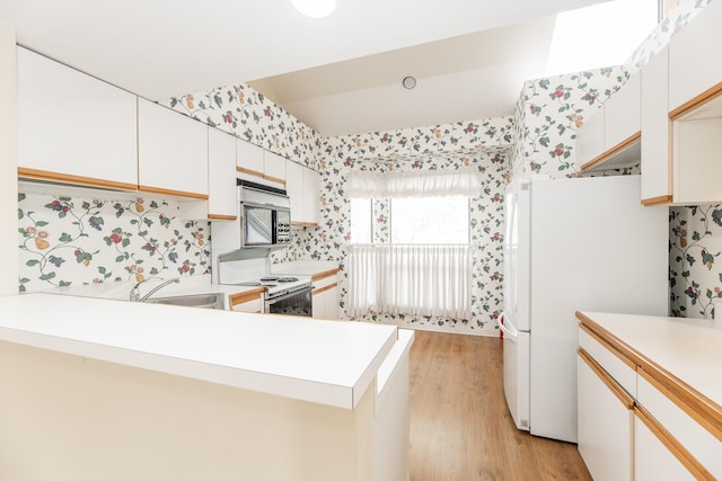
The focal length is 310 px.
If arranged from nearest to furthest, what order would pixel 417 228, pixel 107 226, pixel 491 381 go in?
1. pixel 107 226
2. pixel 491 381
3. pixel 417 228

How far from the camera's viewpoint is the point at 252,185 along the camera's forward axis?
2742 mm

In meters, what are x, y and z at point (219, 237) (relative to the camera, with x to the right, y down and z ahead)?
(-1.21, -0.03, 2.62)

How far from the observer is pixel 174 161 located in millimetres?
2012

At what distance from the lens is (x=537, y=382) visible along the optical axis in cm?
187

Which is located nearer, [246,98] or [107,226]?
[107,226]

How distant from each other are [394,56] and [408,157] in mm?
1203

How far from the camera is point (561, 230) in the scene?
1798 millimetres

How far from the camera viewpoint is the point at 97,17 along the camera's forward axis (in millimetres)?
1148

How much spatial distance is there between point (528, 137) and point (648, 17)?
3.52ft

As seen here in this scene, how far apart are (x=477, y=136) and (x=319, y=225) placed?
2.25 metres

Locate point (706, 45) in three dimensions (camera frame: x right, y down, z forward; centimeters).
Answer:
(122, -69, 108)

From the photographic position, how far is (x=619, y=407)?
1209mm

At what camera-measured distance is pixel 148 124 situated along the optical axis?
1.85 m

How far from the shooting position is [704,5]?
152cm

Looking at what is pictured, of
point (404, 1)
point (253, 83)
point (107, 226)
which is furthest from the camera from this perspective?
point (253, 83)

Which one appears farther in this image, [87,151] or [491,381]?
[491,381]

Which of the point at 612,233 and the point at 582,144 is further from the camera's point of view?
the point at 582,144

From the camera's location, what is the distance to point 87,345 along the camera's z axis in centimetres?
70

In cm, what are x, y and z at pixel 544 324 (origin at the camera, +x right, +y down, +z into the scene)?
(111, 51, 184)

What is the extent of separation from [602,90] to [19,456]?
3820 mm

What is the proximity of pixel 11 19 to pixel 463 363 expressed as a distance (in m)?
3.60

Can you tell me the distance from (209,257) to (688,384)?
2.88m
